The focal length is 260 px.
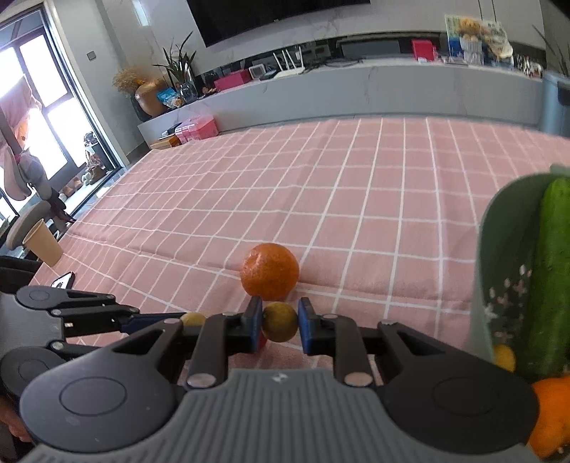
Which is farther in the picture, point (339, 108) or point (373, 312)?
point (339, 108)

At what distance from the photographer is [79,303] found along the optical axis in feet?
0.502

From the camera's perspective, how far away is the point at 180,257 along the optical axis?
0.958 feet

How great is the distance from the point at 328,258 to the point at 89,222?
1.796 ft

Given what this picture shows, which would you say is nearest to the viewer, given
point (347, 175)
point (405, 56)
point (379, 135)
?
point (347, 175)

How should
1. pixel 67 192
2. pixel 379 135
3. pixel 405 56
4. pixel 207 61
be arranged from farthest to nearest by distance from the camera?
pixel 67 192 → pixel 207 61 → pixel 405 56 → pixel 379 135

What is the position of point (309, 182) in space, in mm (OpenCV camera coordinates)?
(35, -68, 322)

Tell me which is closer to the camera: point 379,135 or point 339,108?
point 379,135

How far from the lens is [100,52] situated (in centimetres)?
167.7

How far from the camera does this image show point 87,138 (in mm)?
2534

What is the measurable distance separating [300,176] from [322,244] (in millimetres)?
128

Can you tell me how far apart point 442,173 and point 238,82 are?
185.6 cm

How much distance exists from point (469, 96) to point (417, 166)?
4.456 feet

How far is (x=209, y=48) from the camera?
1.631 m

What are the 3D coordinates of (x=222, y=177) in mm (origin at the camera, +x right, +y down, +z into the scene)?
(-92, -96, 408)

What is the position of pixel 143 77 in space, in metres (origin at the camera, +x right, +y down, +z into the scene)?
(-1.347, -1.571, 2.009)

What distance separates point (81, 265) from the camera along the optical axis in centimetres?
36.8

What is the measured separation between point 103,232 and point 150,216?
127 mm

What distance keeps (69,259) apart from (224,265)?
396mm

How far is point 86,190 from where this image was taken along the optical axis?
2.406 metres

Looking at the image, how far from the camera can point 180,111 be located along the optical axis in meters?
1.902

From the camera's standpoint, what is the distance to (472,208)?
8.39 inches

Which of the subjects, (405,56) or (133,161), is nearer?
(405,56)
